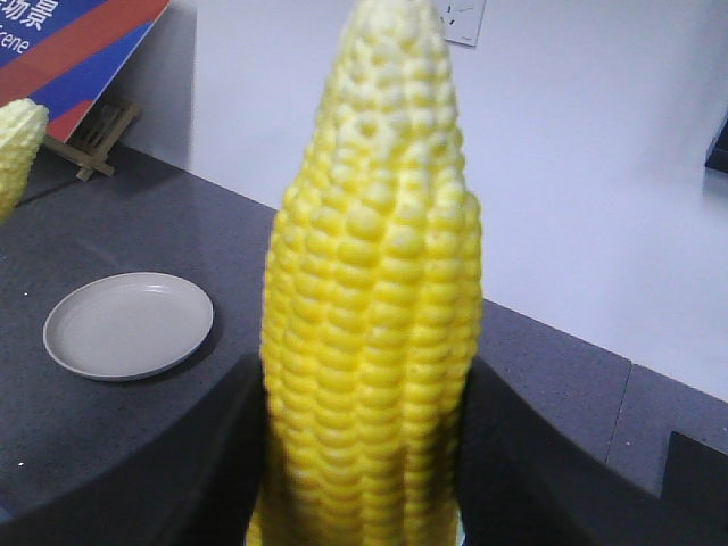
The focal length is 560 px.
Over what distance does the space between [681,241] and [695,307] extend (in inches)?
3.67

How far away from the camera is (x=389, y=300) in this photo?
0.295 feet

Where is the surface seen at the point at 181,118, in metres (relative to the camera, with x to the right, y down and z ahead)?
(-0.359, -0.255, 1.095)

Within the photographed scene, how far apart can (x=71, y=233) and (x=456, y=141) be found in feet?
3.16

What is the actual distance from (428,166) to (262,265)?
84.0 cm

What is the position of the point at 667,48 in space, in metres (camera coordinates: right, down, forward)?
(0.344, -0.233, 0.657)

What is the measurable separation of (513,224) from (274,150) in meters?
0.44

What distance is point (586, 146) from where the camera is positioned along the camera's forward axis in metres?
0.74

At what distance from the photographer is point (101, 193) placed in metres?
1.03

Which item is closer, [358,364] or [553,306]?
[358,364]

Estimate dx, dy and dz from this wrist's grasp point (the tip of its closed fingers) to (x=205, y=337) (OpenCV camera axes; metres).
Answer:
(-0.207, 0.080, 0.600)

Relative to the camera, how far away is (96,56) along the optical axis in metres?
0.90

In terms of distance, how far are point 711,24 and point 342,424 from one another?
0.72m

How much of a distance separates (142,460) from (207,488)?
11 millimetres

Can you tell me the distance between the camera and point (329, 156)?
0.09m

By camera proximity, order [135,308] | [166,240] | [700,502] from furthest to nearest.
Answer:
[166,240]
[135,308]
[700,502]

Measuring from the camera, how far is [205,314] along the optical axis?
76.3 cm

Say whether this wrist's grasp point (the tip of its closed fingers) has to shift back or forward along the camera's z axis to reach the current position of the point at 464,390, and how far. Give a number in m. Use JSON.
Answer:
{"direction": "back", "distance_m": 0.018}

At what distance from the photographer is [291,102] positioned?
95.1 centimetres

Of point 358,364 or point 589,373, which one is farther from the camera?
point 589,373

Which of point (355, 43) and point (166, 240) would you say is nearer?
point (355, 43)

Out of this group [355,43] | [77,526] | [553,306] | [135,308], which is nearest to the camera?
[77,526]

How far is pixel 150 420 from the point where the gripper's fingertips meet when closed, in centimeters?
59.6

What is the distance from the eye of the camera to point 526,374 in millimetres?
765

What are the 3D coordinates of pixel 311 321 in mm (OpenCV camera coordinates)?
(-9, 12, 93)

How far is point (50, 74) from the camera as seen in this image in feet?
3.00

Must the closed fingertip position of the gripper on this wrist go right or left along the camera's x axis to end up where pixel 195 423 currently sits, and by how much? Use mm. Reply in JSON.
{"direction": "left", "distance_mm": 27}
